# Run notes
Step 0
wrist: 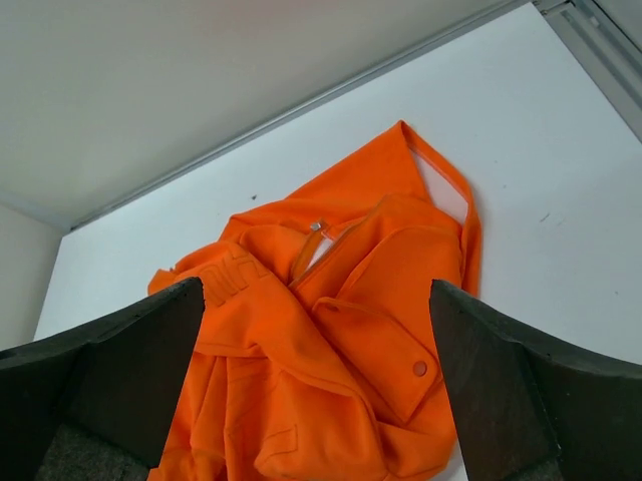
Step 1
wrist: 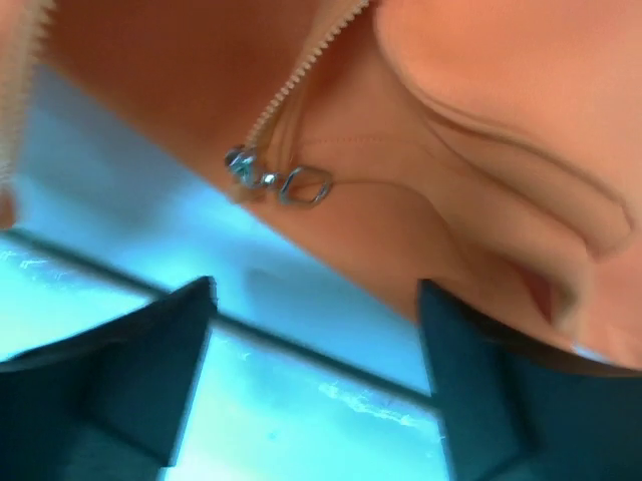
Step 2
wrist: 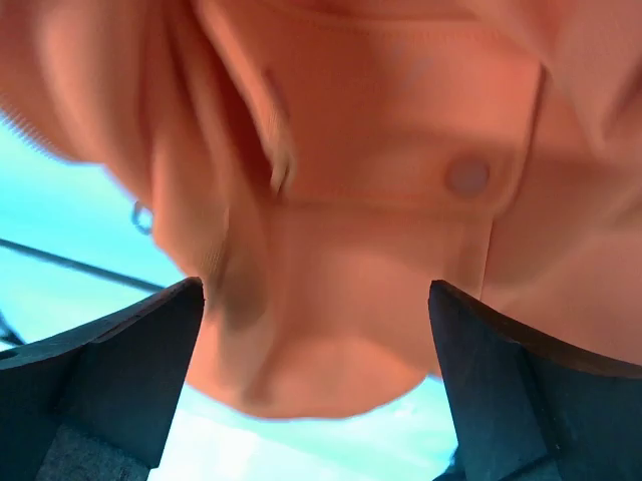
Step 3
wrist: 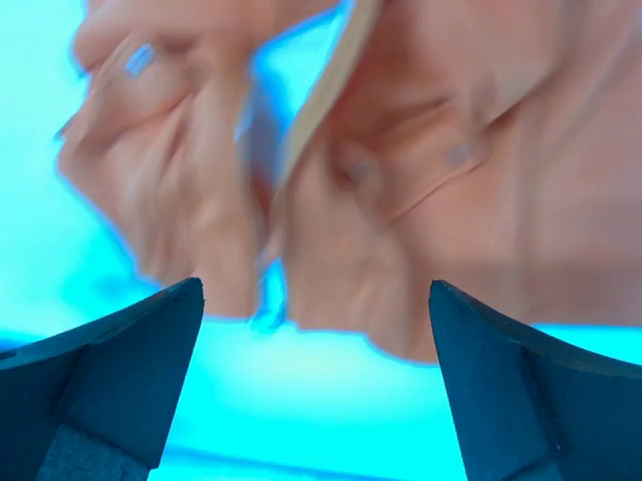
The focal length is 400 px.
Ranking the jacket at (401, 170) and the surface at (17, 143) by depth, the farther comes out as the surface at (17, 143).
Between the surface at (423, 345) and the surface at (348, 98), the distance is twenty centimetres.
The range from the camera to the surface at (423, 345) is thirty-one centimetres.
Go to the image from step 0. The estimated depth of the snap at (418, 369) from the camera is forty centimetres.
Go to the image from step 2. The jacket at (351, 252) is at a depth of twenty centimetres.
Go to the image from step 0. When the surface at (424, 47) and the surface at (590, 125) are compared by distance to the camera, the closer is the surface at (590, 125).
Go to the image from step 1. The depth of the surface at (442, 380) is twelve centimetres.
